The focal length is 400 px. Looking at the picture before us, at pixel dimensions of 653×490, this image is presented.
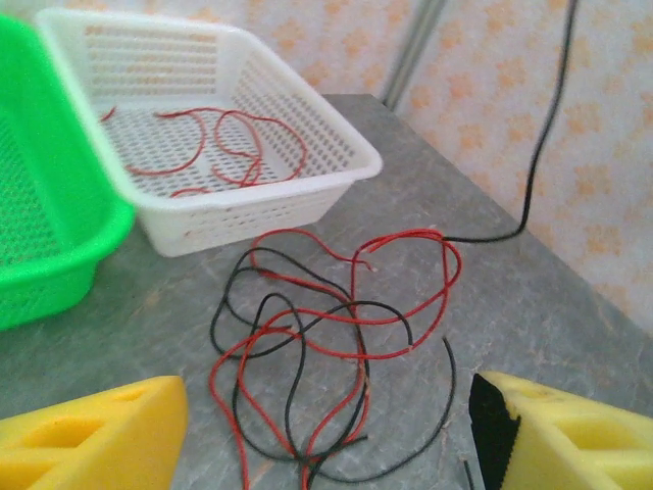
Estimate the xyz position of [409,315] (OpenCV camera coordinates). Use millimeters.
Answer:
(94, 74, 427)

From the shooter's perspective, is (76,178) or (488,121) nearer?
(76,178)

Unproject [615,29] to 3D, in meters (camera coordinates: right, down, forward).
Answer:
(0.404, -0.297, 0.546)

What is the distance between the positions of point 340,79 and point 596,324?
0.582m

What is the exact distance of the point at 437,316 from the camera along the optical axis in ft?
1.444

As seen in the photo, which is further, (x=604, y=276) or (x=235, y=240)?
(x=604, y=276)

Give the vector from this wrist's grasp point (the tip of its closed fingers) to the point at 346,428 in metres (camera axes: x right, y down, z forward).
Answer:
(0.019, 0.112, 0.229)

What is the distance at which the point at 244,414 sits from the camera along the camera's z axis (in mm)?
306

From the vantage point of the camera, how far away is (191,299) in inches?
14.25

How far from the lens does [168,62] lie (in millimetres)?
539

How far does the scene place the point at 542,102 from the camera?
0.638 metres

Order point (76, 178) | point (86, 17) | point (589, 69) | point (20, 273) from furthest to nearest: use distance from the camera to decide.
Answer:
point (589, 69), point (86, 17), point (76, 178), point (20, 273)

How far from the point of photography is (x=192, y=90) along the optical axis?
577 mm

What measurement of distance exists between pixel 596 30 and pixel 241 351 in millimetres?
643

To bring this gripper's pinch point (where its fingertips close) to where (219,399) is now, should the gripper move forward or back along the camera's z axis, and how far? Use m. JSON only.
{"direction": "forward", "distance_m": 0.211}

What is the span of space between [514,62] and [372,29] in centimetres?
25.1

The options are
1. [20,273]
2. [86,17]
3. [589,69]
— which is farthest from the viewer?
[589,69]

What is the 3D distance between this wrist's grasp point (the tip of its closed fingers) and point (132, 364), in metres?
0.264

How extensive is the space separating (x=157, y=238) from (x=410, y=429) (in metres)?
0.272

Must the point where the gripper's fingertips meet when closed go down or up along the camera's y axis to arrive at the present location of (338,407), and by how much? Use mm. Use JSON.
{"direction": "down", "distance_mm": 99}

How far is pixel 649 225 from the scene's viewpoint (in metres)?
0.563

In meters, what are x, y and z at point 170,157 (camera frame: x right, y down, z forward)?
(-0.181, -0.106, 0.481)

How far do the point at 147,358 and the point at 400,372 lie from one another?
0.222 meters

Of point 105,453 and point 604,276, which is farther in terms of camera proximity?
point 604,276

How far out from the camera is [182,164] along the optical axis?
0.478 m

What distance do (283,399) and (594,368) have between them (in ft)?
1.221

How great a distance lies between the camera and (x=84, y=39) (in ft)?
1.530
